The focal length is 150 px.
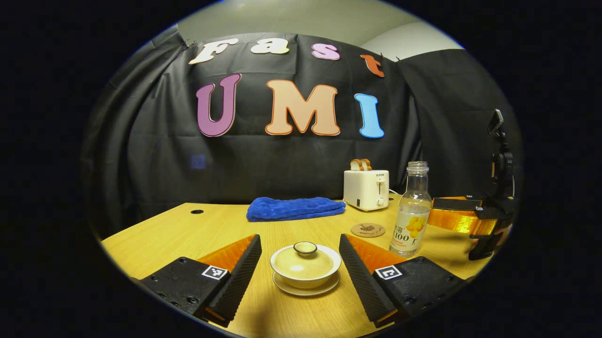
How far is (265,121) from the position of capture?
605mm

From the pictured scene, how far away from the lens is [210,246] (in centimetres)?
24.1

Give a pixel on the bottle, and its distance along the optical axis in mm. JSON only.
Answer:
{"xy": [411, 209], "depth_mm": 172}

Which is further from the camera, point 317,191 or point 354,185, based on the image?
point 317,191

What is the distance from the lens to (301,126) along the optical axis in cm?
63.6

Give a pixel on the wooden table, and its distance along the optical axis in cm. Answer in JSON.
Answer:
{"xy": [197, 230], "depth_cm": 30.9}

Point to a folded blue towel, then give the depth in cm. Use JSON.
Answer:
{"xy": [294, 208], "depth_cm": 50.9}

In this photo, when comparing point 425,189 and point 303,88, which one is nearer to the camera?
point 425,189

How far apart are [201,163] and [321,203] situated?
0.552m

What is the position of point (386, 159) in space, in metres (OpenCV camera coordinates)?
(0.466, -0.072, 0.713)

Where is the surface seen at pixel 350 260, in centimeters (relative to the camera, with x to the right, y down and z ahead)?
(4.3, 8.7, 10.3)

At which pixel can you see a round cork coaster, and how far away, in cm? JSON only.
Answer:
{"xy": [368, 230], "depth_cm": 32.2}

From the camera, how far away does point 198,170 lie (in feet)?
1.854

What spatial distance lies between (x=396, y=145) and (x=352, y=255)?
0.840 meters

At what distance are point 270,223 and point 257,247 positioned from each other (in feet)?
1.013

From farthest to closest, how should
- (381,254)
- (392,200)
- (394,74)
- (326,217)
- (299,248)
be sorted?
1. (394,74)
2. (392,200)
3. (326,217)
4. (299,248)
5. (381,254)

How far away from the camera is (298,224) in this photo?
41.9 cm

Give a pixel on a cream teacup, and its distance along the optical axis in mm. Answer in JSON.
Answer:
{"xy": [305, 267], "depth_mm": 125}

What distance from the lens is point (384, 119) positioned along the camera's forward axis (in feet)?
2.324

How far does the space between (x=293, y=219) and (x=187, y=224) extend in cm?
33.7

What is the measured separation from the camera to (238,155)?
1.968 feet

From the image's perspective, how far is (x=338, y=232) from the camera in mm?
347
